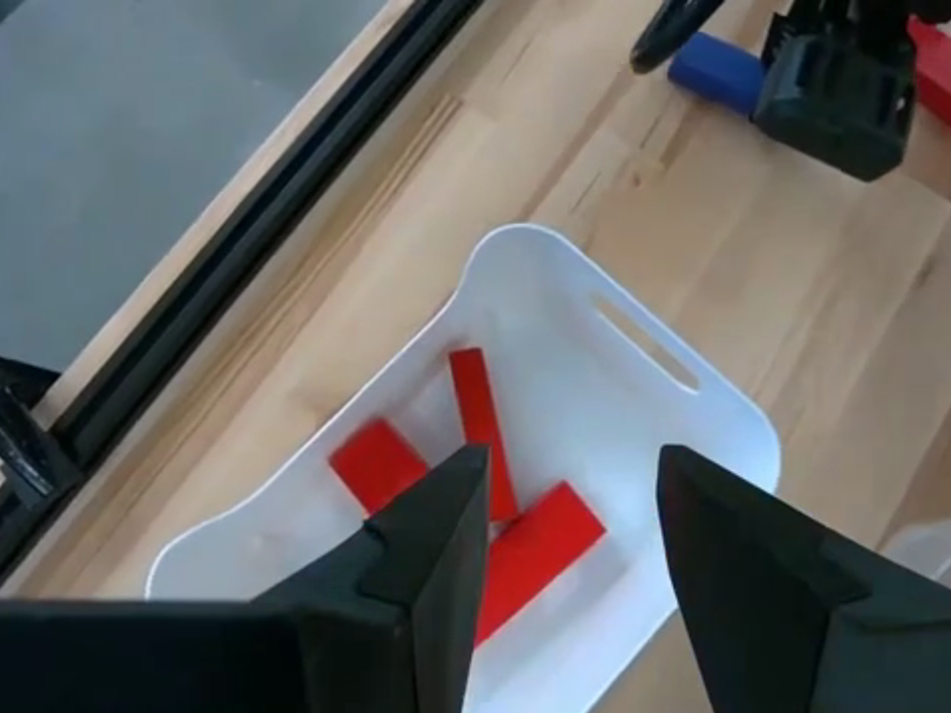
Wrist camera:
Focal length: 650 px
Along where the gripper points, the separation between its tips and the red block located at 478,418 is 17.9 centimetres.
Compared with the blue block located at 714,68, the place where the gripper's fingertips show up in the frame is lower.
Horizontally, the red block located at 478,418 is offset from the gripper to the left.
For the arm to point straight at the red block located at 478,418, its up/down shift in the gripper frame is 7.0 centimetres down.
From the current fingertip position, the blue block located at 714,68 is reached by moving 8.7 centimetres to the right, 8.7 centimetres up and 27.4 centimetres forward.
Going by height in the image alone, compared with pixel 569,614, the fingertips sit higher.
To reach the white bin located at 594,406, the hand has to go right.
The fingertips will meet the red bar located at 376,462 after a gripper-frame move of 7.4 centimetres to the left, 7.7 centimetres down and 14.7 centimetres forward.
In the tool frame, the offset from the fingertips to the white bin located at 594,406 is 2.2 centimetres to the right, 6.8 centimetres down and 18.8 centimetres forward.
